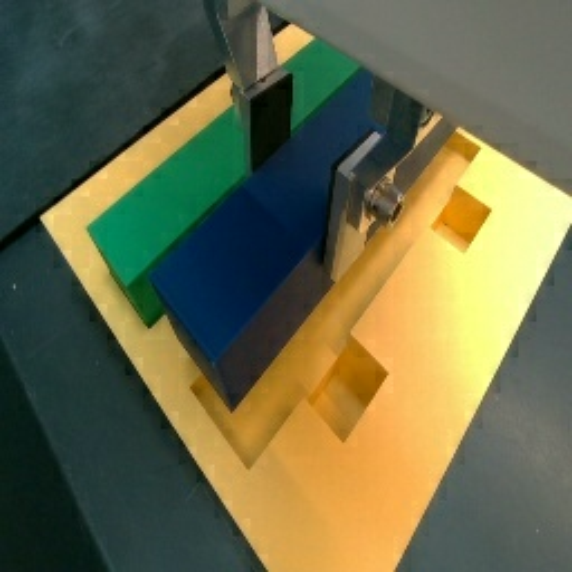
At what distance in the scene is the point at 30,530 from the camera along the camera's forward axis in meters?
0.156

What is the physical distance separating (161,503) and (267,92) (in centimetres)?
16.6

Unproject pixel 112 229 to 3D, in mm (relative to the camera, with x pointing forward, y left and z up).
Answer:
(167, 80, 21)

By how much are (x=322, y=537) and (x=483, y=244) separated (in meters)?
0.141

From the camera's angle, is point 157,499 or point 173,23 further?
point 173,23

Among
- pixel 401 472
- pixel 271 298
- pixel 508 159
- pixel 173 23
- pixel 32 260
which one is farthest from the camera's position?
pixel 173 23

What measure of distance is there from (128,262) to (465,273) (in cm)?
16.7

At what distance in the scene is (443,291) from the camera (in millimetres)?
176

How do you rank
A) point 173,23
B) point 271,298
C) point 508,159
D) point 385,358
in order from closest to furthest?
point 271,298, point 385,358, point 508,159, point 173,23

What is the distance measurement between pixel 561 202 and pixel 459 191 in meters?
0.056

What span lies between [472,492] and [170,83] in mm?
335

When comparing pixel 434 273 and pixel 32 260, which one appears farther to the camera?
pixel 32 260

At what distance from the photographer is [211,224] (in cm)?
13.1

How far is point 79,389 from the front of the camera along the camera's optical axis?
22.0 cm

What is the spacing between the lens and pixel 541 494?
0.184 m

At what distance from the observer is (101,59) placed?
0.965 ft

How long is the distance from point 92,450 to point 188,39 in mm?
281

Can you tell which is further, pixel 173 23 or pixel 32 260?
pixel 173 23

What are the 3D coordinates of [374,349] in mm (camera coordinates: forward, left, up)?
(165, -45, -22)

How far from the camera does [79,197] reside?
0.215 meters

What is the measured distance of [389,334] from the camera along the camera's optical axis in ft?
0.550

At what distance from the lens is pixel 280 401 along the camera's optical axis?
167 millimetres

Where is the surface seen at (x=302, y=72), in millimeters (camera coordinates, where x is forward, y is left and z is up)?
(216, -15, 100)
